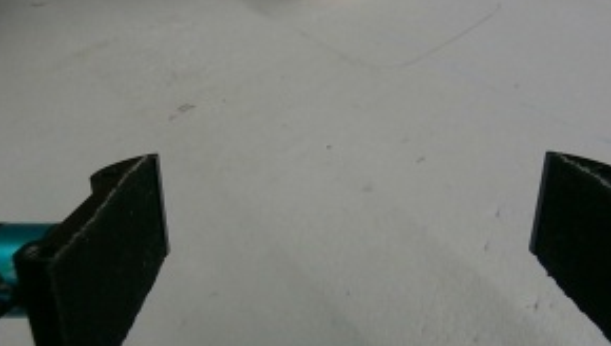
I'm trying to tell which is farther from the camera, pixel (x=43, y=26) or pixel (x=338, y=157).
pixel (x=43, y=26)

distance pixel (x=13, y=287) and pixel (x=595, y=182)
~3.8 inches

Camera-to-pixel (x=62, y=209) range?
~7.8 inches

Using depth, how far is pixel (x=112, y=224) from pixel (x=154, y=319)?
~3.8 inches

